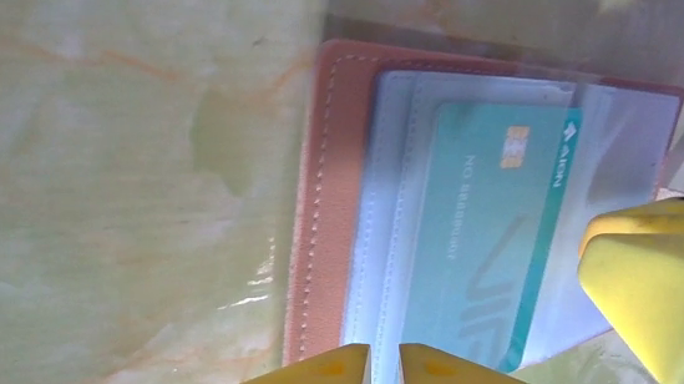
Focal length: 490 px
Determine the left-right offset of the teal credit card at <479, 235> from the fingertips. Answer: 2.4 centimeters to the right
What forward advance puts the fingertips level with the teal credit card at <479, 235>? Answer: 3.7 centimeters
